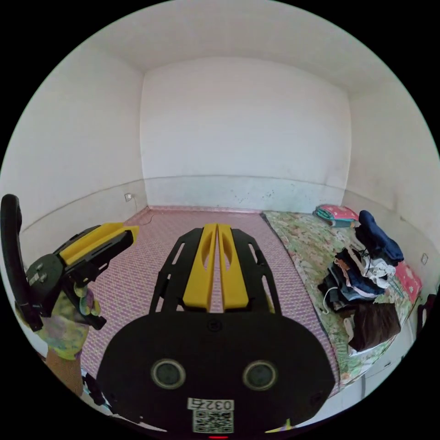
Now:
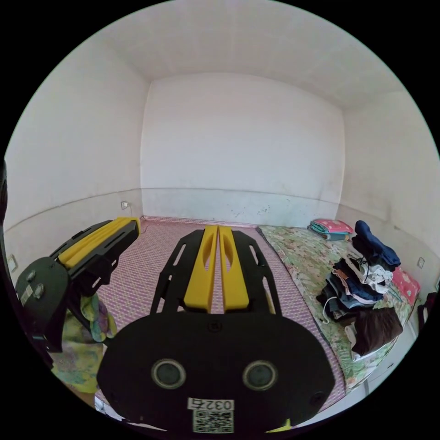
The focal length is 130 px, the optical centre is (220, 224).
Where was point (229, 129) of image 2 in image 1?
[230, 114]
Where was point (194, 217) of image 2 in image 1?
[197, 204]
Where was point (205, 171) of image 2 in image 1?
[207, 157]
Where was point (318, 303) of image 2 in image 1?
[319, 292]
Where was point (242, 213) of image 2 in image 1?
[246, 199]
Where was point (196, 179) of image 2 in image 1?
[198, 166]
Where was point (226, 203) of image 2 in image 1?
[229, 189]
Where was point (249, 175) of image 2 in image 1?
[252, 160]
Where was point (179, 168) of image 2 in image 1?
[181, 157]
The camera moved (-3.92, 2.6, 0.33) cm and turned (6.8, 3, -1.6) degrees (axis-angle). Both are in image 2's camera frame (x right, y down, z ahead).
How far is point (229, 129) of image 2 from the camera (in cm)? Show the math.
Match in image 1: (230, 114)
Lens distortion: too large to triangulate
Depth by eye ≈ 150.3 cm
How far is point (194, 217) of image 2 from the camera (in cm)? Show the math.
Match in image 1: (197, 204)
Lens distortion: small
Corrected for the turn = (197, 204) rotated by (-6.8, -3, 1.6) degrees = (191, 219)
Parallax in x = 191 - 194 = -3 px, too small to triangulate
Depth by eye ≈ 196.3 cm
